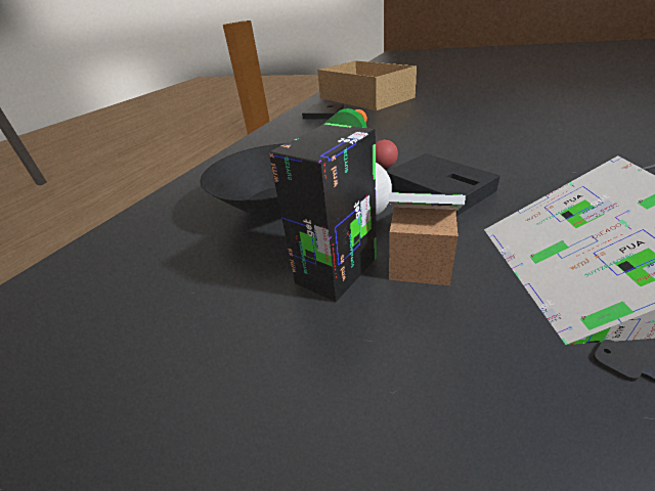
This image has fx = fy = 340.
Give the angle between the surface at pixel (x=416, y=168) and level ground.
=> 0°.
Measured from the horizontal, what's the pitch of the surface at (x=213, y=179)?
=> 49°.
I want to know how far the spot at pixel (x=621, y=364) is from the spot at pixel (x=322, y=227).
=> 21.5 cm.
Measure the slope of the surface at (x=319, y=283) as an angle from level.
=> 90°.
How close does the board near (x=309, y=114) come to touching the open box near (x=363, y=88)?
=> 3.4 cm.
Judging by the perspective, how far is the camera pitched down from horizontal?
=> 36°.
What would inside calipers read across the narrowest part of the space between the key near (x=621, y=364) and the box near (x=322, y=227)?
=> 17.8 cm.
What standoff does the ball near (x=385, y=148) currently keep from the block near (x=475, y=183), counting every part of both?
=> 2.5 cm.
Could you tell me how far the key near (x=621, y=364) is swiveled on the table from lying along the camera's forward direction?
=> 37°.
